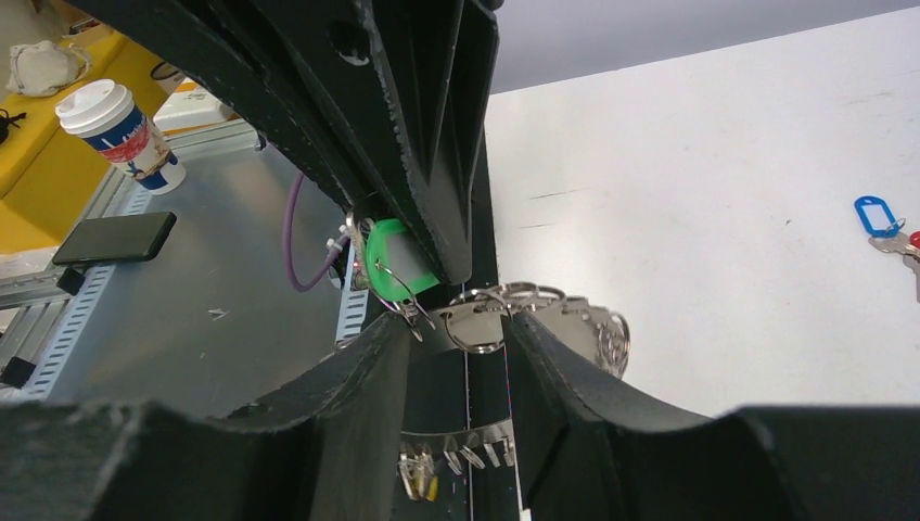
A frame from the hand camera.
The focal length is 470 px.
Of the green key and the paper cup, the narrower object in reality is the green key.
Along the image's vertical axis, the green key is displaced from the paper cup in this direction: down.
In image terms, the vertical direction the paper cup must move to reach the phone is down.
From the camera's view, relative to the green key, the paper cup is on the left.
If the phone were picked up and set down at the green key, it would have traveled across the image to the right.
